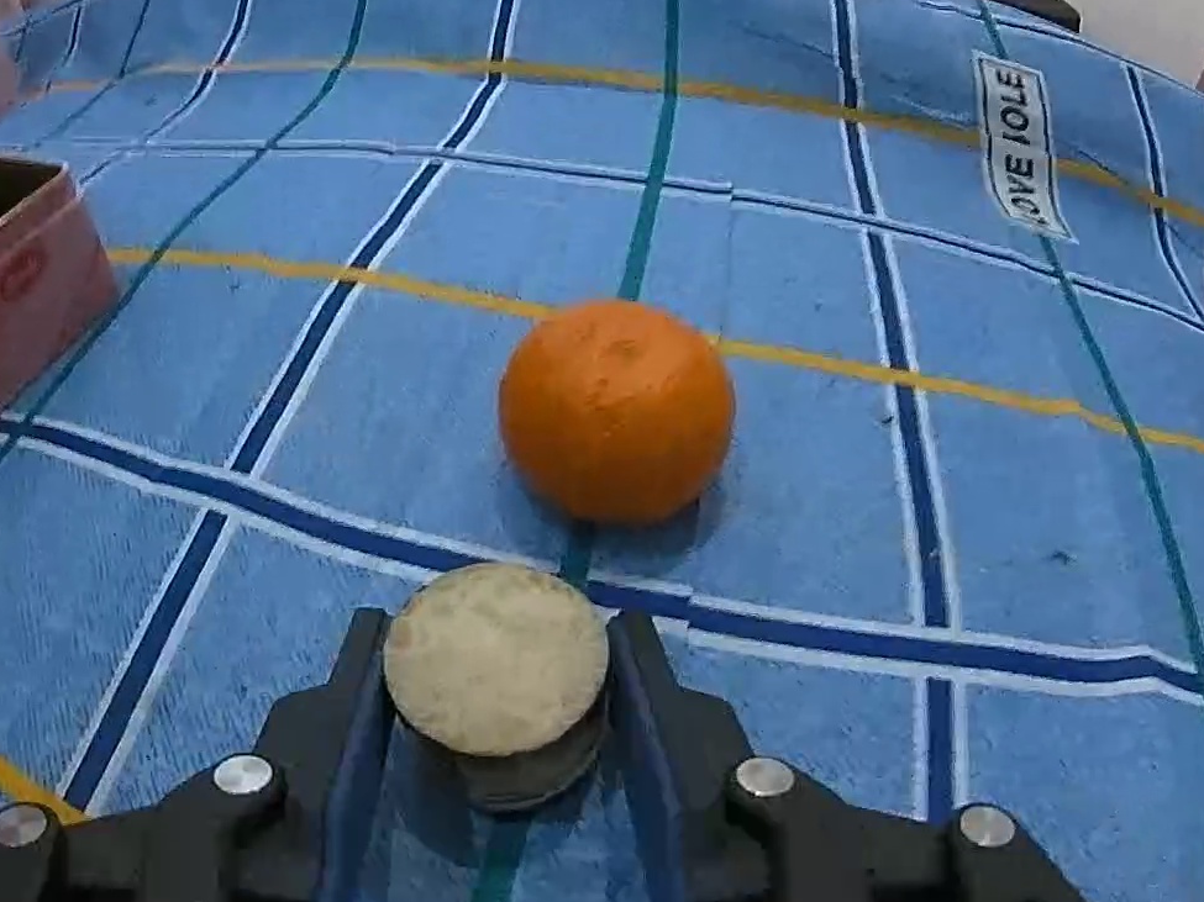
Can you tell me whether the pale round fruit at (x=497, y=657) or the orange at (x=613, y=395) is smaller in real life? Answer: the pale round fruit
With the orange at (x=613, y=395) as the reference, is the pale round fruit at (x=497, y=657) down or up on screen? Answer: down
